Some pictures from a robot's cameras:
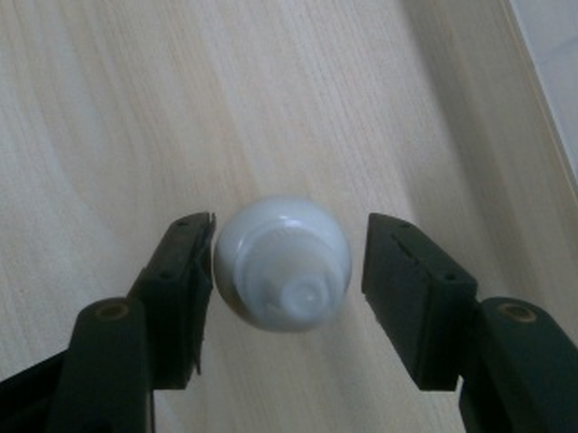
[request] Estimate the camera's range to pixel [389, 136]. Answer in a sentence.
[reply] The depth of pixel [389, 136] is 13.7 centimeters.
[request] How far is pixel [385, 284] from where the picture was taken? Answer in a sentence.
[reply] The distance from the camera to pixel [385, 284] is 9.1 centimeters.
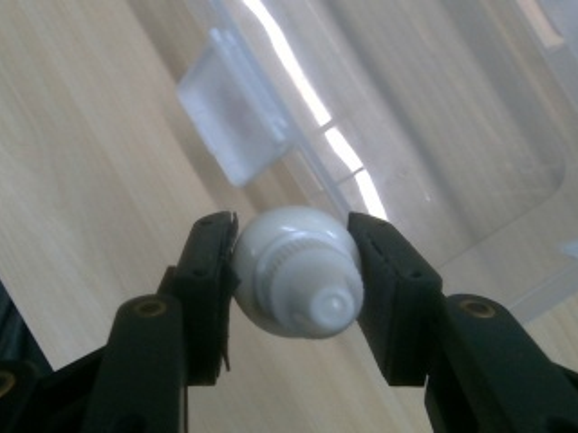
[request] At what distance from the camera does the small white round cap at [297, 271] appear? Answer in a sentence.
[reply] The range from the camera to the small white round cap at [297, 271] is 7.8 centimeters.
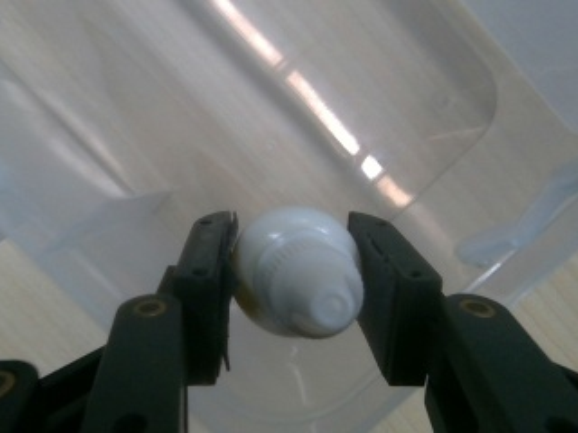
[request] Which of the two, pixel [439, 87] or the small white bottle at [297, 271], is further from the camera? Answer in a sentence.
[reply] Of pixel [439, 87] and the small white bottle at [297, 271], the one with the larger depth is pixel [439, 87].
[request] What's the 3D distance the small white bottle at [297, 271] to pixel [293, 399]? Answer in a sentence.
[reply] The estimated distance from pixel [293, 399] to the small white bottle at [297, 271] is 17.2 centimeters.
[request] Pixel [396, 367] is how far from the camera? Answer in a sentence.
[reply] Pixel [396, 367] lies at roughly 8.0 centimeters from the camera.
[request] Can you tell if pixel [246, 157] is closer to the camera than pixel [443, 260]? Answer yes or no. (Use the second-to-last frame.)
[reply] Yes.
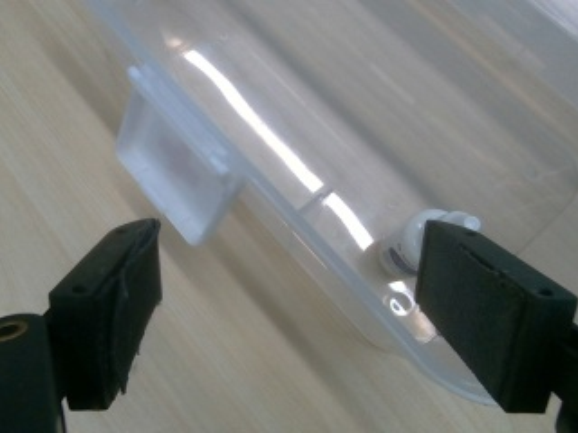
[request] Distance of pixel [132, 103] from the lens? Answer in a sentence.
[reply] Pixel [132, 103] is at a depth of 17.0 centimeters.
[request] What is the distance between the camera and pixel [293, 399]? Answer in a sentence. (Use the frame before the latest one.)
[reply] The z-distance from the camera to pixel [293, 399] is 22.3 centimeters.
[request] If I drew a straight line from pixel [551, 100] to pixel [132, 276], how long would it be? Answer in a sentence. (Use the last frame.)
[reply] As the crow flies, pixel [551, 100] to pixel [132, 276] is 28.7 centimeters.
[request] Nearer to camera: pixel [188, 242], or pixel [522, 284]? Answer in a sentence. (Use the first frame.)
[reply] Looking at pixel [188, 242] and pixel [522, 284], the camera sits closer to pixel [188, 242].
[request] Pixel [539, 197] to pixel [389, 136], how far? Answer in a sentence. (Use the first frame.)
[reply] A straight line from pixel [539, 197] to pixel [389, 136] would be 5.6 centimeters long.
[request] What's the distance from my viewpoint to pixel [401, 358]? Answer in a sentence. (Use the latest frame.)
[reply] Looking through the camera, pixel [401, 358] is about 22.8 centimeters away.
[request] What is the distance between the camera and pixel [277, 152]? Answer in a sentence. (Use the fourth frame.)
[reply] Pixel [277, 152] has a depth from the camera of 25.2 centimeters.
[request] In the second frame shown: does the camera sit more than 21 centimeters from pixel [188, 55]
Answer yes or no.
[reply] Yes.
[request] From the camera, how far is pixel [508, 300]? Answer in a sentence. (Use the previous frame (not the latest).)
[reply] In camera coordinates, pixel [508, 300] has a depth of 22.5 centimeters.
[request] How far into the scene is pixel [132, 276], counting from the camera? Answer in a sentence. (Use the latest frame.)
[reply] Pixel [132, 276] lies at roughly 7.8 centimeters from the camera.
